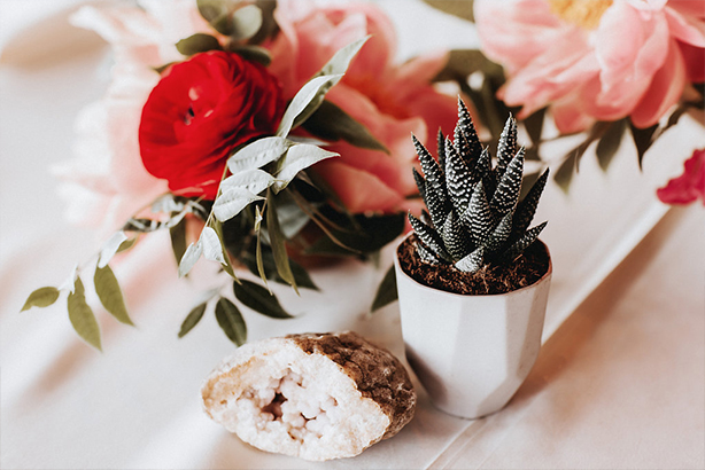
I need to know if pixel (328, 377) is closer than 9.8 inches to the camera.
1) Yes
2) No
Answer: 2
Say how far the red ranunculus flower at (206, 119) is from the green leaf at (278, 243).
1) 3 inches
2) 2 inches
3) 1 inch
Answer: 1
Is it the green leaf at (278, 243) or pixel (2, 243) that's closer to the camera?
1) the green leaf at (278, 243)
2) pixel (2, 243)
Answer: 1
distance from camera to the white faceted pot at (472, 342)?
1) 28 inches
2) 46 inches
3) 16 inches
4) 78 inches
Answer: 3
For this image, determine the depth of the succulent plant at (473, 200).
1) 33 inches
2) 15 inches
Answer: 2
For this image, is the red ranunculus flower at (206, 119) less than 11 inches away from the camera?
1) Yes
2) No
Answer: 2
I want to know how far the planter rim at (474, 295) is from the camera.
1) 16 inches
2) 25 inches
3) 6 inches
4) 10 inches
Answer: 1
